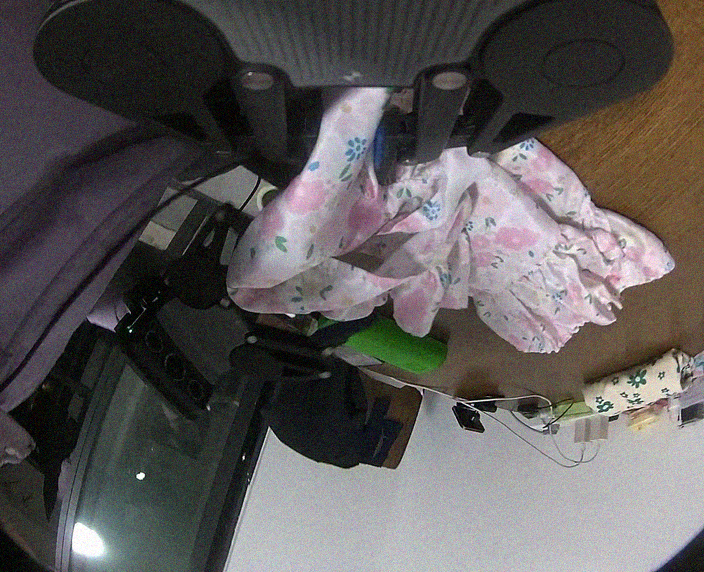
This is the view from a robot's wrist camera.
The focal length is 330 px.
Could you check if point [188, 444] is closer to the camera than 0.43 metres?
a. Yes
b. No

b.

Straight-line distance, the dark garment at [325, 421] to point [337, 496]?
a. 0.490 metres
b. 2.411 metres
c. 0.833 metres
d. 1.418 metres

a.

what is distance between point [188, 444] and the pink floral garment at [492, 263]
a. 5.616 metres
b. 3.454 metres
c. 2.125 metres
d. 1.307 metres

d.

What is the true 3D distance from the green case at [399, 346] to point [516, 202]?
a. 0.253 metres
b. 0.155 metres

a.

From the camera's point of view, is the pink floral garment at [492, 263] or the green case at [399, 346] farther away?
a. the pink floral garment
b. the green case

b.

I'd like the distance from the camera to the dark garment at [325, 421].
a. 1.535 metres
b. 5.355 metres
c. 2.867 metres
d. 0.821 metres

d.

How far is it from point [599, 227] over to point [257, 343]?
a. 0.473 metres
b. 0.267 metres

b.

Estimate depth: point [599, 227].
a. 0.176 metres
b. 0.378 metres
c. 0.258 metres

a.

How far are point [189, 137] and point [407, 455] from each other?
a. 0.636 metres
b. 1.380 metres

b.

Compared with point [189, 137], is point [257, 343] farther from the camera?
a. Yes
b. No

a.

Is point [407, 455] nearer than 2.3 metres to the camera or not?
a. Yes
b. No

a.

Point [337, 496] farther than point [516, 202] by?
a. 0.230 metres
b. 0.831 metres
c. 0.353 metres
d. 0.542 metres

b.

